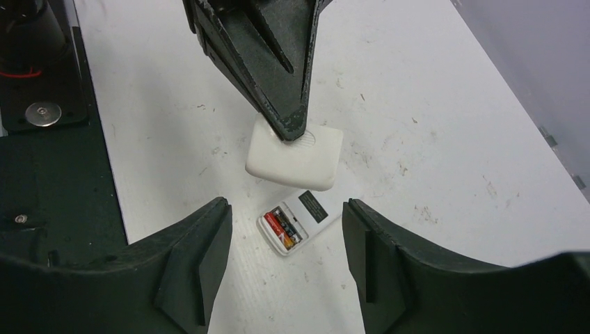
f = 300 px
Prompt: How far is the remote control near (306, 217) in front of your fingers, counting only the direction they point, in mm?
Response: 90 mm

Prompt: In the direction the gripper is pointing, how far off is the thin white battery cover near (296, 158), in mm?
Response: 23 mm

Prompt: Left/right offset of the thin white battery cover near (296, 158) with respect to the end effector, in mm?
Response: 5 mm right

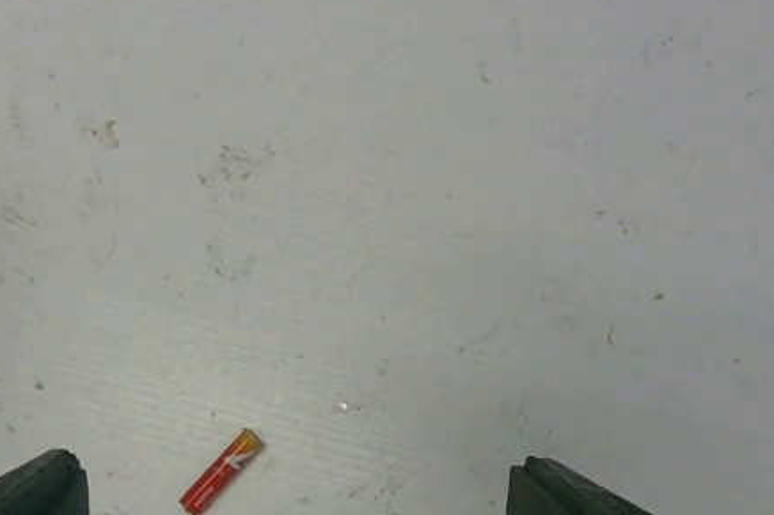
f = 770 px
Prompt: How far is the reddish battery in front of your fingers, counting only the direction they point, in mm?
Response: 97 mm

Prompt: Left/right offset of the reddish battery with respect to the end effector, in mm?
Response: 36 mm left

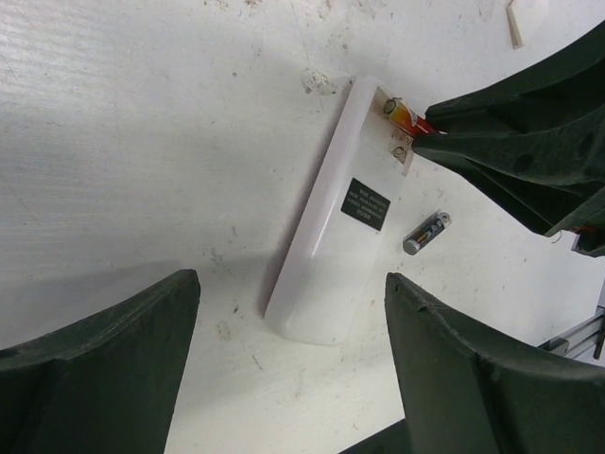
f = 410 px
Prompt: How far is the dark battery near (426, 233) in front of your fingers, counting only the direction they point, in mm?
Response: 87 mm

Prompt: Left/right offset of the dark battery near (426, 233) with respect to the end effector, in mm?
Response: 83 mm right

